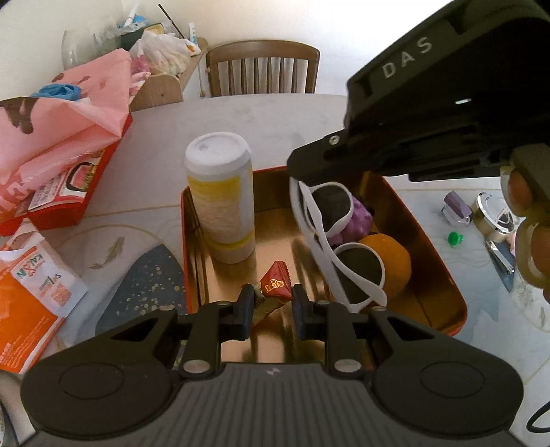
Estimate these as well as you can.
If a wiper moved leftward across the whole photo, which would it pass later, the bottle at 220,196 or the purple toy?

the bottle

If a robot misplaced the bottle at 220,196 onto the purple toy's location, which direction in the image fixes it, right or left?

left

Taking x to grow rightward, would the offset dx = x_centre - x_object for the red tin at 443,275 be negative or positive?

negative

